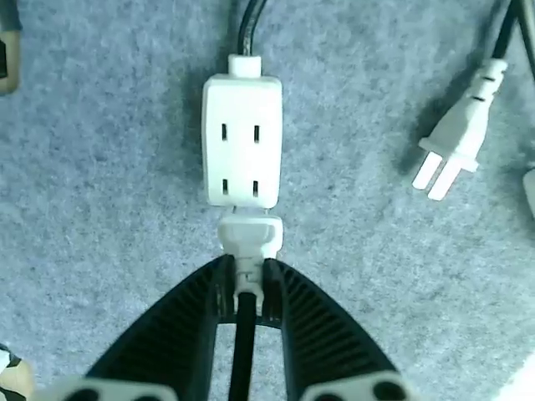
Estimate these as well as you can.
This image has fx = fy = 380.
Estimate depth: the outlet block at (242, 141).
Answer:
14.0cm
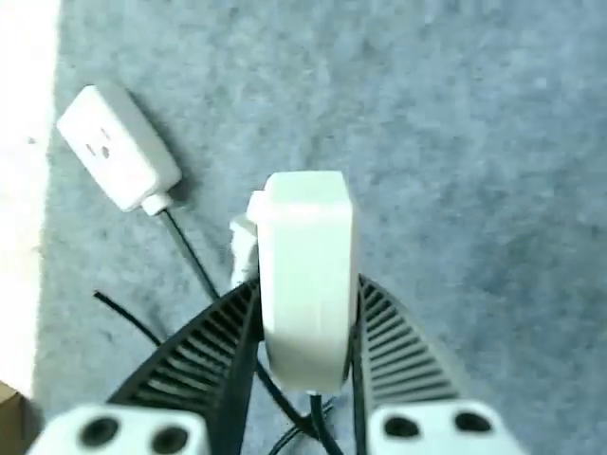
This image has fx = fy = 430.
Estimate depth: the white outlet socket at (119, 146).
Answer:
17.8cm
